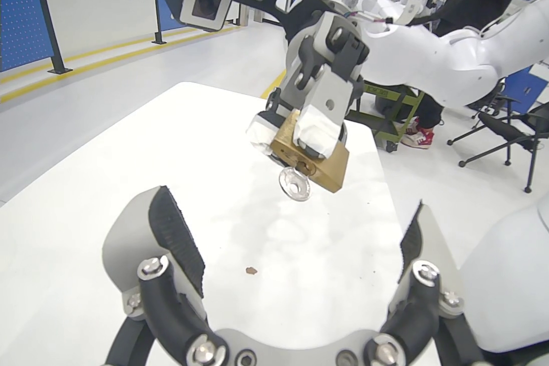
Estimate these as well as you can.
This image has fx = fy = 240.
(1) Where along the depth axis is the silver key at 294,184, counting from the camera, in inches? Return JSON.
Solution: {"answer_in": 4.7}
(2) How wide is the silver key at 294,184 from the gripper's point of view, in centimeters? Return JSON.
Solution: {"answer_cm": 1.8}
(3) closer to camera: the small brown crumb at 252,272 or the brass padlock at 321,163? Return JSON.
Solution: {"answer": "brass padlock"}
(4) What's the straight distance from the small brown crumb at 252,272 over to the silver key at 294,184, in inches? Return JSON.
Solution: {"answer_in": 8.8}
